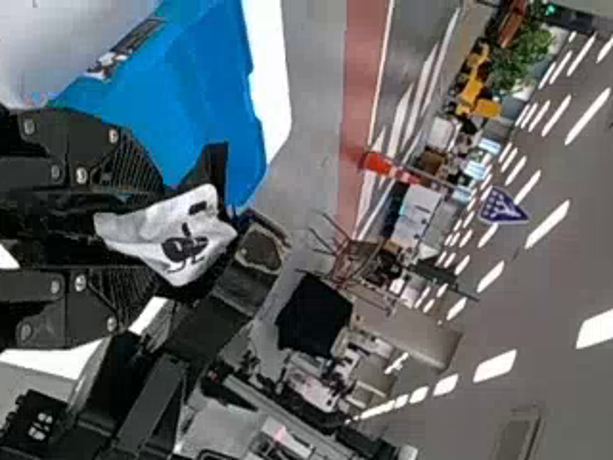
Q1. Does the surface at 426,330 or the surface at 361,48 sit farther from the camera?
A1. The surface at 426,330

Q2. Depth check: is the surface at 533,85 in front of the surface at 297,332 from the camera's point of view? Answer yes or no.
A2. No

Q3. distance from camera to the surface at 370,391?
A3. 8.10 metres

Q4. If I'm looking through this camera, how far away is the surface at 594,27?
A4. 6.94 metres

Q5. Need depth of the surface at 485,409 from the camera.
A5. 4.62 metres

Q6. Based on this photo, what's the distance between the surface at 370,391 and the surface at 485,409?
A6. 3.74 metres

